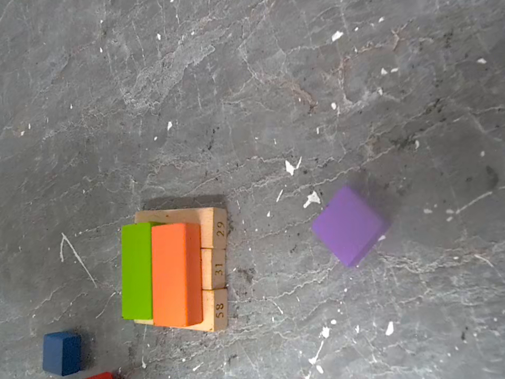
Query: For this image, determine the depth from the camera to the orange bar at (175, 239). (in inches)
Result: 8.7 inches
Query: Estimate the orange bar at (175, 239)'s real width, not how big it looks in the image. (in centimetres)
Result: 3.3 centimetres
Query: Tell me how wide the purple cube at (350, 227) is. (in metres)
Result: 0.031 metres
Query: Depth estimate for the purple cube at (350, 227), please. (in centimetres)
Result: 18.2 centimetres
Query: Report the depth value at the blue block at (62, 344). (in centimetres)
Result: 29.5 centimetres
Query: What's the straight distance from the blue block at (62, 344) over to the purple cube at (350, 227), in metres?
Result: 0.265 metres
